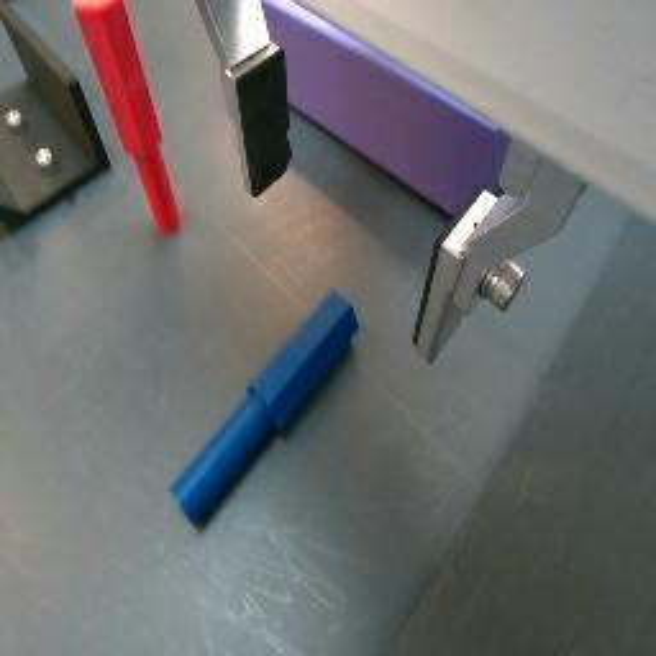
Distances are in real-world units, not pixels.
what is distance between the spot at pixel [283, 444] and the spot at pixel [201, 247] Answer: 109 mm
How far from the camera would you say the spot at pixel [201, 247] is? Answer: 238 mm
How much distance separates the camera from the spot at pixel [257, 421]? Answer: 170 mm
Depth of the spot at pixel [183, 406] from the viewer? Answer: 191 mm
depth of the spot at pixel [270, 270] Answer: 228 mm
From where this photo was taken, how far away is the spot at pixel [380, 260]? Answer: 231 mm
